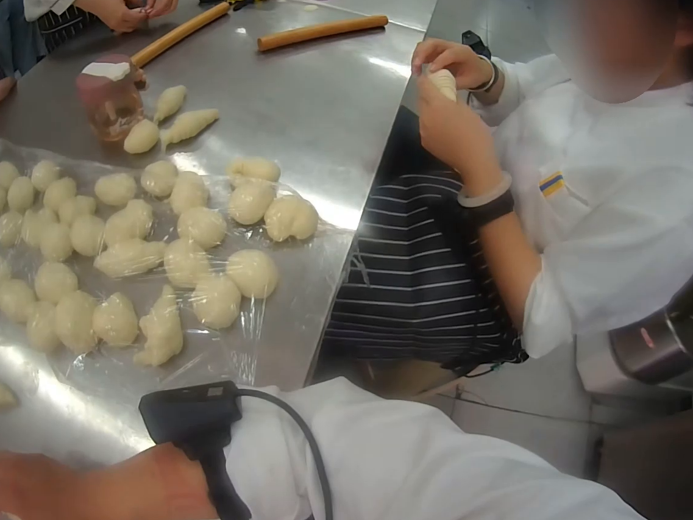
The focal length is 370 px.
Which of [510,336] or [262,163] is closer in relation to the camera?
[262,163]

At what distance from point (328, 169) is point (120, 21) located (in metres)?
0.559

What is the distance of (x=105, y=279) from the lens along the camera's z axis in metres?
0.324

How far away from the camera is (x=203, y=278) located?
1.098ft

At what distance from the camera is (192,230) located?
0.355 metres

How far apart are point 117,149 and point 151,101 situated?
118 millimetres

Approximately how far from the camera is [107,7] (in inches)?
19.20

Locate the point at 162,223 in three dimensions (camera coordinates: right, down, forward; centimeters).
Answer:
(-19.4, -3.6, 35.8)

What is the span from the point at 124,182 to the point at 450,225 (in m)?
0.392

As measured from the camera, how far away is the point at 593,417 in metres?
1.073

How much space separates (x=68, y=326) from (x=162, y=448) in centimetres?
16.0

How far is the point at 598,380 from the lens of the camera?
3.280 feet

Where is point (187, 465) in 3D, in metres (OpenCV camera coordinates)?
(-0.111, 0.145, 0.215)

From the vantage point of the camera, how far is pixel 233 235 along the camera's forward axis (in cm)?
37.9

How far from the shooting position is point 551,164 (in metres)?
0.385

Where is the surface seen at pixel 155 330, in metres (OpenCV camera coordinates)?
(-0.172, 0.066, 0.302)

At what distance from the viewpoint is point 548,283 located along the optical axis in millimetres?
384

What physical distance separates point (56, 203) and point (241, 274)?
0.861 ft

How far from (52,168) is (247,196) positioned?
0.970ft

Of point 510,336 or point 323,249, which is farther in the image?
point 510,336
